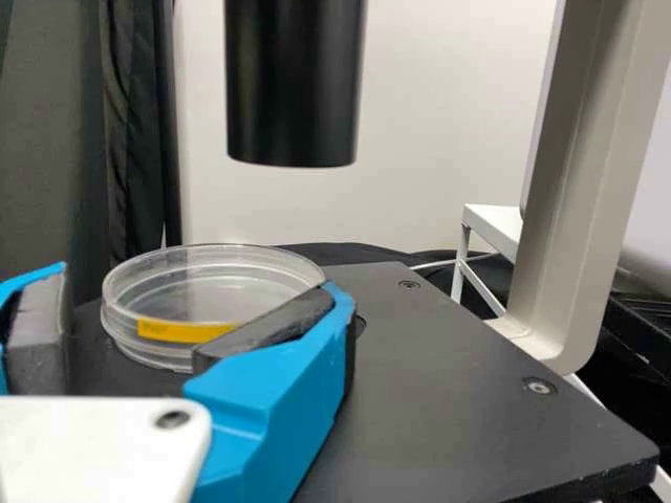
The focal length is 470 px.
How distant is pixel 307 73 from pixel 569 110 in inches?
4.92

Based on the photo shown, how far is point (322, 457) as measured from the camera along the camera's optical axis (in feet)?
0.450

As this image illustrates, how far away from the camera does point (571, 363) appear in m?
0.218

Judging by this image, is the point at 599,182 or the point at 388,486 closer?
the point at 388,486

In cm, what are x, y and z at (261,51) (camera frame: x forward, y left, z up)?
(14.1, 2.1, 5.8)

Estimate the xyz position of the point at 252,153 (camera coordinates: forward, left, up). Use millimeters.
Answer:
(151, 25, 30)

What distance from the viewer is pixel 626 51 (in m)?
0.181

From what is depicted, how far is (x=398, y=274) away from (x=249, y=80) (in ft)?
0.498

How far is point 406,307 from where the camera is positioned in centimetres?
22.9

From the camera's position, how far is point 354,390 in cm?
16.6

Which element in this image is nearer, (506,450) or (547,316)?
(506,450)

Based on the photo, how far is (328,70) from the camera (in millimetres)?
145

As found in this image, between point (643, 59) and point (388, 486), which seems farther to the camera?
point (643, 59)

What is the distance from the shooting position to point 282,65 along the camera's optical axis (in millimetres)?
141

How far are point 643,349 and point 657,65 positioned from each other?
6.50 inches

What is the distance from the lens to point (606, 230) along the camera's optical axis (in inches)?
7.91

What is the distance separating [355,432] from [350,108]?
103 millimetres
